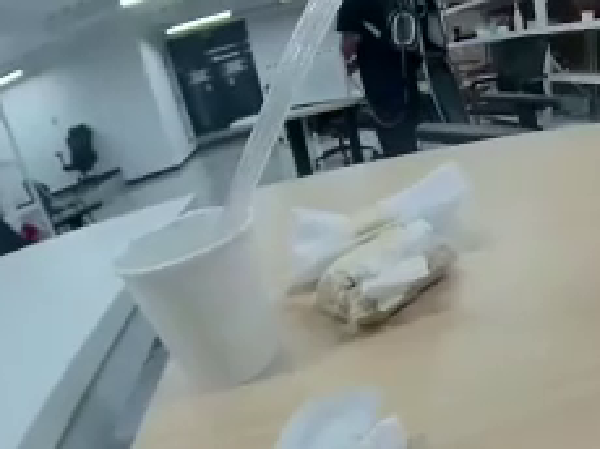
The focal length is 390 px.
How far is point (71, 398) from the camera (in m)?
0.220
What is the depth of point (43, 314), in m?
0.314
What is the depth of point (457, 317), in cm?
19.6
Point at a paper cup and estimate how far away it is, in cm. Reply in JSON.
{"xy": [194, 280], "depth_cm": 15.7}
